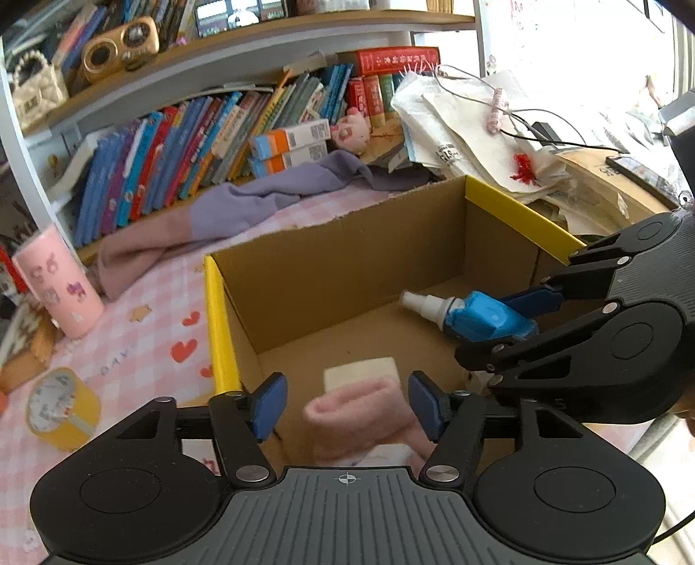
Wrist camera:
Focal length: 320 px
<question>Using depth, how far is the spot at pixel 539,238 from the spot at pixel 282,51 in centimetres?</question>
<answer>Approximately 66.0 cm.</answer>
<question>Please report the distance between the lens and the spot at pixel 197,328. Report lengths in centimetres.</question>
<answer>Approximately 33.1 cm.</answer>
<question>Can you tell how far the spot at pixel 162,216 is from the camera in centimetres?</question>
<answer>Approximately 44.4 cm.</answer>
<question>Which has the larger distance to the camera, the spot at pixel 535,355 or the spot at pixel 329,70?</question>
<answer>The spot at pixel 329,70.</answer>
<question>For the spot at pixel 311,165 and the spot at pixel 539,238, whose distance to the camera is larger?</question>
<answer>The spot at pixel 311,165.</answer>
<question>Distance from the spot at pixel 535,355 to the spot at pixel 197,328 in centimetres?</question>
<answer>Approximately 32.5 cm.</answer>
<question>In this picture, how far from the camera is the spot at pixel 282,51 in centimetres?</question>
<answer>Approximately 54.1 cm.</answer>
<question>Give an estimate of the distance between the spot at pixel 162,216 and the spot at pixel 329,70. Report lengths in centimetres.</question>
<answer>Approximately 42.3 cm.</answer>
